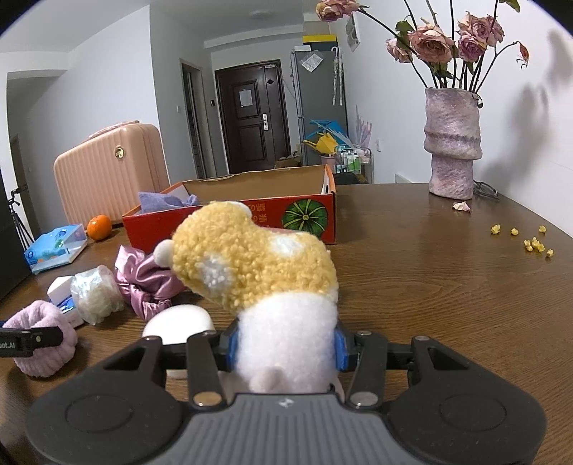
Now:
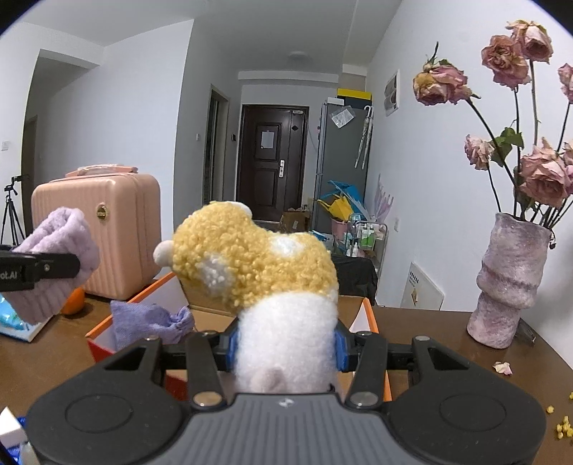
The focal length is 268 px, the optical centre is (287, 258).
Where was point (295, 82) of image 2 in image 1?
[261, 39]
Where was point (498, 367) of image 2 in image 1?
[455, 206]
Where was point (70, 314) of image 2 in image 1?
[100, 239]
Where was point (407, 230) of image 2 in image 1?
[387, 148]
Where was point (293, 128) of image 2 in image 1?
[268, 82]
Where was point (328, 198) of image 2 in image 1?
[313, 137]
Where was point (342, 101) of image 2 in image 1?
[309, 47]
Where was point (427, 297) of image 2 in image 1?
hidden
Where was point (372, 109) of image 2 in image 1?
[339, 49]
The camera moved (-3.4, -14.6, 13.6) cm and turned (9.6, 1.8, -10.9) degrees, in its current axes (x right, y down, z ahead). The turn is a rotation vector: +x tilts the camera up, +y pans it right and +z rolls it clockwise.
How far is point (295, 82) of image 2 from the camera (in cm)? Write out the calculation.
Same point in image 1: (261, 39)
Lens distortion: too large to triangulate
Estimated depth: about 384.5 cm
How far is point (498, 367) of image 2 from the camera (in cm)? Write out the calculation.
Same point in image 1: (455, 206)
Lens distortion: too large to triangulate
Estimated depth: about 31.1 cm
